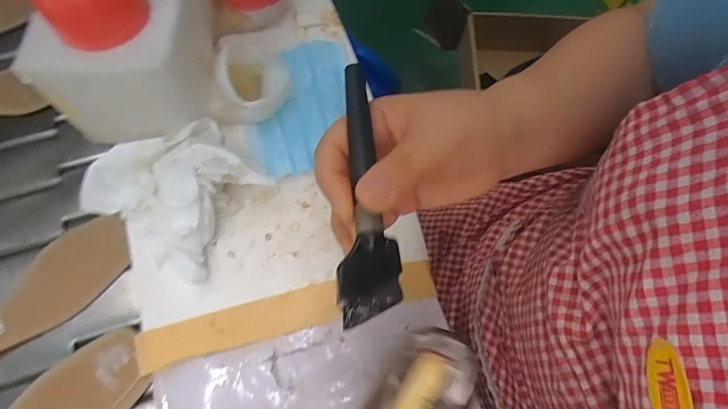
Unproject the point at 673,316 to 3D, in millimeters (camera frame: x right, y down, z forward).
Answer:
(147, 53, 204)

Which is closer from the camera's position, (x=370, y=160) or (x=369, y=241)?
(x=369, y=241)

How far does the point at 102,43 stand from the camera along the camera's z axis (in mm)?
321

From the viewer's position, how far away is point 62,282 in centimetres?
41.5

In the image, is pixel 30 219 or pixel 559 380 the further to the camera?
pixel 30 219

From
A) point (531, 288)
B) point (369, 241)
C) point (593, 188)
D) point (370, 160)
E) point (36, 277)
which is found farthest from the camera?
point (36, 277)

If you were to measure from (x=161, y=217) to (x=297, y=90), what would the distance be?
17.5cm

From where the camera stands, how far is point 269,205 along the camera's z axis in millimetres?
396

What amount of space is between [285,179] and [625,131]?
272 millimetres

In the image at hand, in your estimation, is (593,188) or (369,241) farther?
(593,188)

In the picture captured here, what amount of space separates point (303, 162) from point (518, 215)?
9.56 inches

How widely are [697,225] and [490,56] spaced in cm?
67.8

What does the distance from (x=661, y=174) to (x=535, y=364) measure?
0.578 feet

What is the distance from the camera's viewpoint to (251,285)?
36.9 cm

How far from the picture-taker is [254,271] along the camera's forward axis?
14.68 inches

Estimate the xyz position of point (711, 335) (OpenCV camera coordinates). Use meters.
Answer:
(0.155, 0.059, 0.191)

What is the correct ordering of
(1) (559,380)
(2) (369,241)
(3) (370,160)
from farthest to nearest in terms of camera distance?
(1) (559,380) → (3) (370,160) → (2) (369,241)

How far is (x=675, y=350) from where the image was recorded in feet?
0.656

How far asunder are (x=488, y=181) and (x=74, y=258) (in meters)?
0.400

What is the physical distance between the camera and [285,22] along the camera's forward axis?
18.45 inches

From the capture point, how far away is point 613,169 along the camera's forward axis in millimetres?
247

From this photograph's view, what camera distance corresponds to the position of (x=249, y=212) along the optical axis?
1.294ft

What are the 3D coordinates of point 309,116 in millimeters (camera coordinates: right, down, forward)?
(-54, -87, 420)
